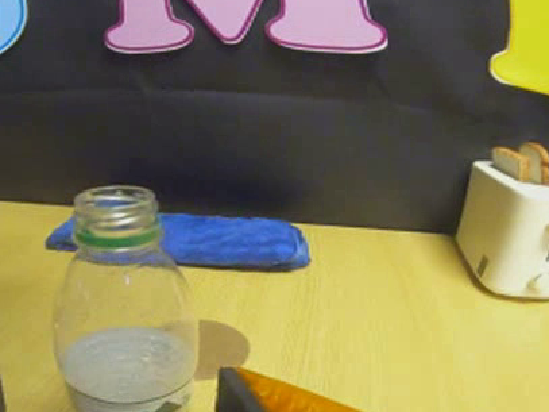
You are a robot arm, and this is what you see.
the surface at column 161, row 268 distance from lens = 19.0 centimeters
d(the surface at column 418, row 161, the surface at column 100, row 79) = 53.0 centimeters
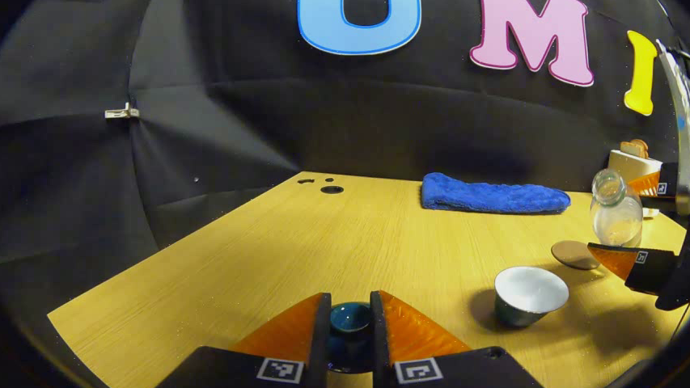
the wood-grain table located at column 280, row 252 distance from lens = 33.3 centimeters
d(the wood-grain table located at column 280, row 252, the surface at column 242, row 118) = 49.6 centimeters
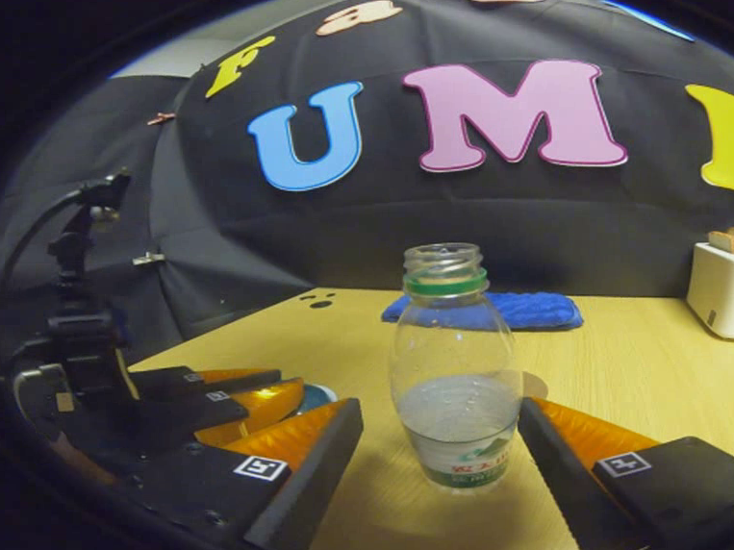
the surface at column 541, row 165 distance from lens = 52.2 centimeters
d(the surface at column 599, row 275, the surface at column 619, row 314) = 13.3 centimeters
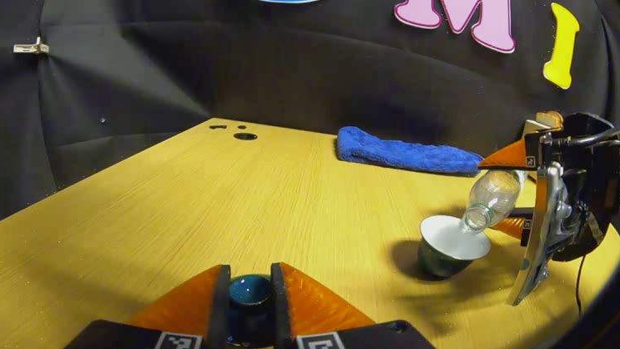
the teacup located at column 451, row 244 distance from lens = 22.8 centimeters
d(the teacup located at column 451, row 244, the surface at column 217, row 268) = 21.5 centimeters
